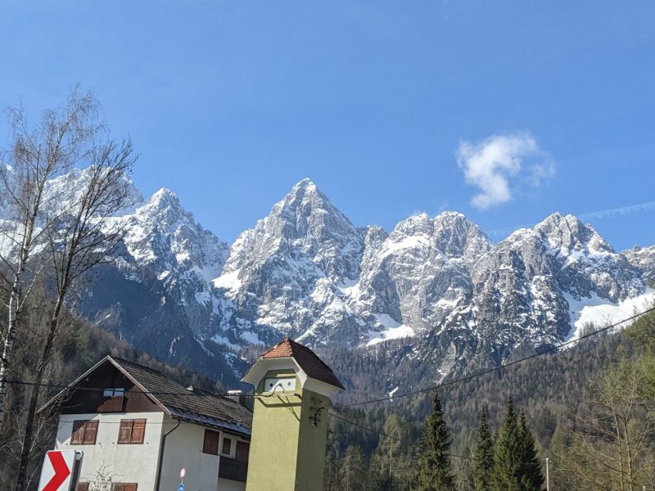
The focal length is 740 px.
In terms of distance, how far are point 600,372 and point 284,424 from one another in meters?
16.7

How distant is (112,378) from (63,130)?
2252cm

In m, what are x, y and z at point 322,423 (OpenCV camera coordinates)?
(-0.23, 7.99, 33.24)

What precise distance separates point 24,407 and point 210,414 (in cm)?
1425

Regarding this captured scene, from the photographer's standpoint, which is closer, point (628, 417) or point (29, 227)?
point (29, 227)

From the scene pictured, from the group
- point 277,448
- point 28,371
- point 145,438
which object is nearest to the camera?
point 277,448

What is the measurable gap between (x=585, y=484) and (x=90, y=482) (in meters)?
23.4

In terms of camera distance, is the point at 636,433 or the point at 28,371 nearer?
the point at 636,433

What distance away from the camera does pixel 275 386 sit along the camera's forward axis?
108 ft

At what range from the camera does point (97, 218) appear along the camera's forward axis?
21339 millimetres

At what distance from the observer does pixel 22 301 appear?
1873cm

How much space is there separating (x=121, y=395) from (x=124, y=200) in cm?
2113

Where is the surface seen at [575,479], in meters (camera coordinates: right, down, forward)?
(14.57, 13.76, 43.00)

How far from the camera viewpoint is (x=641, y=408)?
34.2m

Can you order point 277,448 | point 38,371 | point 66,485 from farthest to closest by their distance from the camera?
1. point 277,448
2. point 38,371
3. point 66,485

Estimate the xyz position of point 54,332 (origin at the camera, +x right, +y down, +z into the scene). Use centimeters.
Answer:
(-727, 232, 1994)

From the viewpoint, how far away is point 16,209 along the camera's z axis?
66.9 feet

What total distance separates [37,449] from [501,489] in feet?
125

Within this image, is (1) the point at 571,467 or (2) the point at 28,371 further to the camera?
(2) the point at 28,371

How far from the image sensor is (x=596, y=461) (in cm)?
3372

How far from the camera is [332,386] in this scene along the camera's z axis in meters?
34.4

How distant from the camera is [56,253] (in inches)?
841

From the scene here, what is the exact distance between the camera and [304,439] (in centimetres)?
3160
